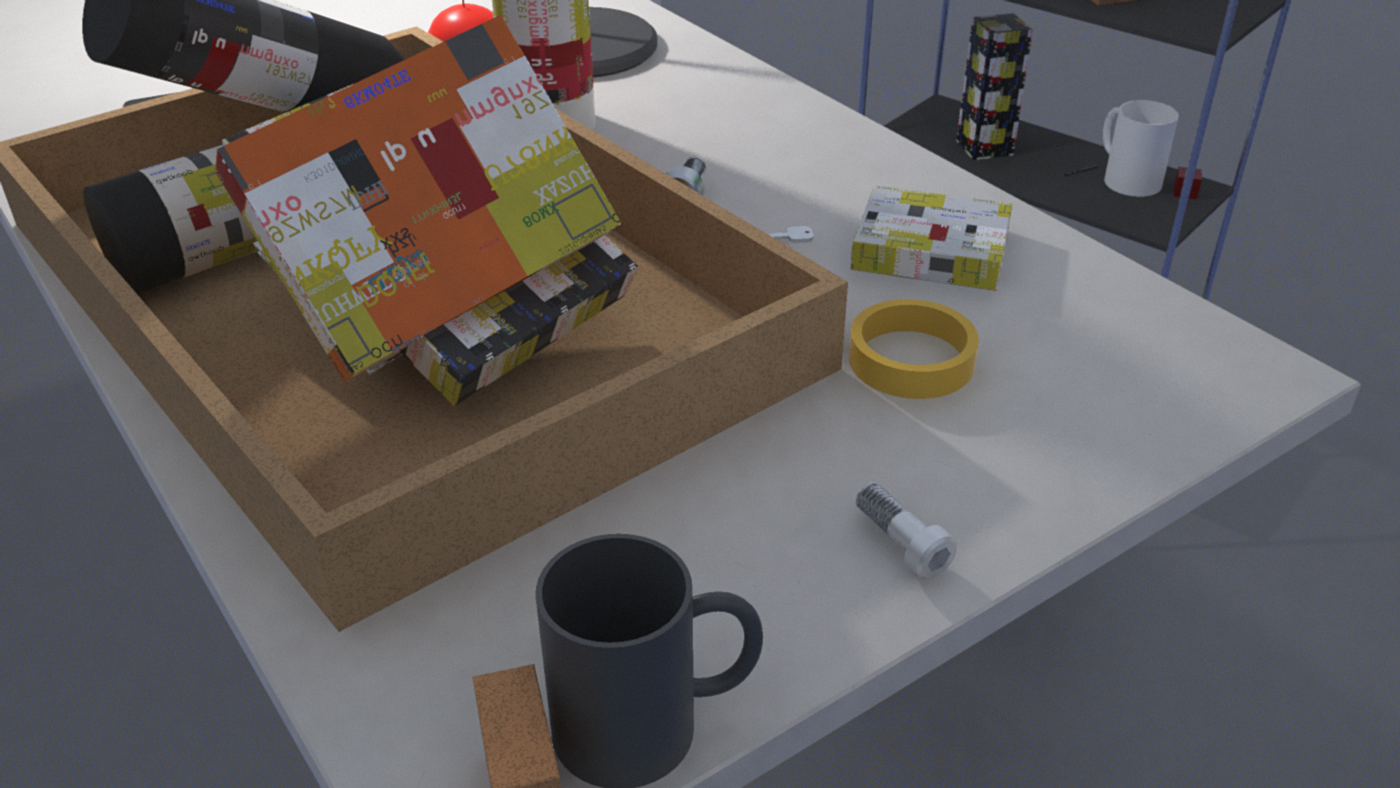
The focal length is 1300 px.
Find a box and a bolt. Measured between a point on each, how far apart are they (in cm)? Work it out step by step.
Box: at (932, 237), depth: about 104.2 cm
Bolt: at (908, 532), depth: about 77.8 cm
Difference across the image: about 21.7 cm
Depth difference = 104.2 - 77.8 = 26.4 cm
Straight-line distance = sqrt(difference across the image^2 + depth difference^2) = sqrt(21.7^2 + 26.4^2) = 34.2 cm
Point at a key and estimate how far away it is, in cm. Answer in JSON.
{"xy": [796, 234], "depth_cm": 109.2}
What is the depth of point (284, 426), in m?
0.892
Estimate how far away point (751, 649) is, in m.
0.664
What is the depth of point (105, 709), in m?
1.886
